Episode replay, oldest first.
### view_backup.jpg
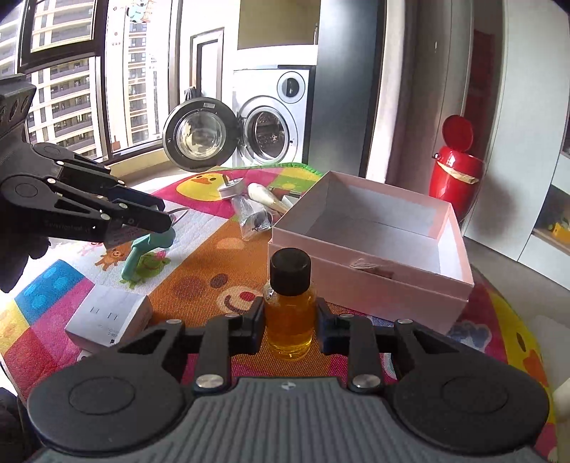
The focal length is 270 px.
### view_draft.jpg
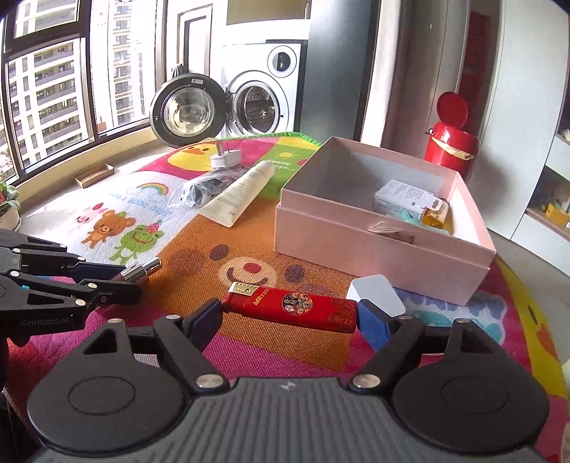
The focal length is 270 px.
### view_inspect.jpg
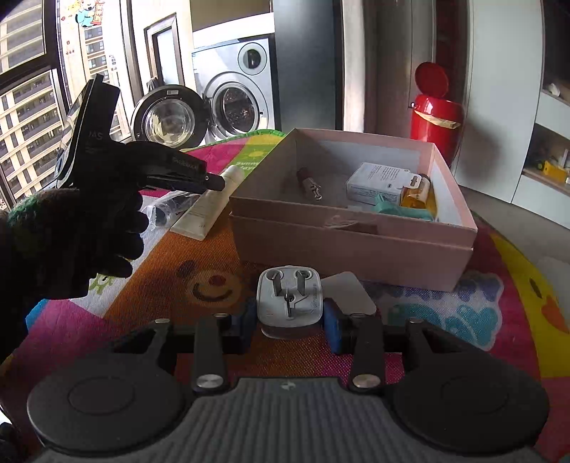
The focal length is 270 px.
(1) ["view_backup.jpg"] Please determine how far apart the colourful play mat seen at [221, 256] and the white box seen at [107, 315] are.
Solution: 6.2 inches
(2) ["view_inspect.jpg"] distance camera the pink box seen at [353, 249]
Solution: 7.9 inches
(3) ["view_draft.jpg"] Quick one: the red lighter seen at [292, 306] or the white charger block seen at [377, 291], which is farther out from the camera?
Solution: the white charger block
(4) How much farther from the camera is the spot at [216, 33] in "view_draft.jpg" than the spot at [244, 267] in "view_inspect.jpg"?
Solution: 42.2 inches
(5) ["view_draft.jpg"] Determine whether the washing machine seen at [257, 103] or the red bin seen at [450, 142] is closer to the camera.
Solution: the red bin
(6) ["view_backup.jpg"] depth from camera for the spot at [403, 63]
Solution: 35.6 inches
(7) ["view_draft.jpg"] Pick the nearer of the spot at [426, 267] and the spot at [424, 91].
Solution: the spot at [426, 267]
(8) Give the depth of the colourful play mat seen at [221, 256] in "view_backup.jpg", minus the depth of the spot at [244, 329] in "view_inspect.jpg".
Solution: 8.7 inches
